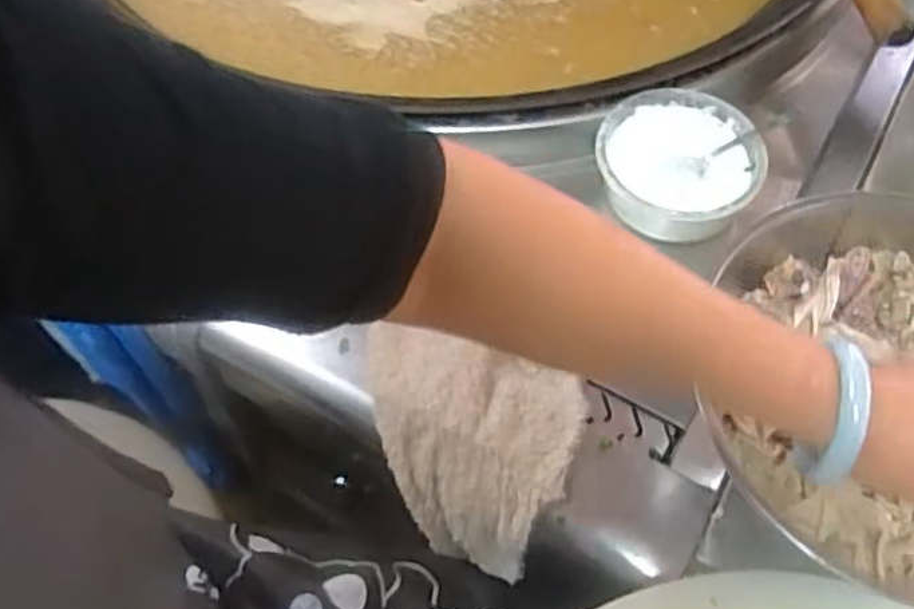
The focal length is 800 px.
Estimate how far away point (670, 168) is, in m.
0.659
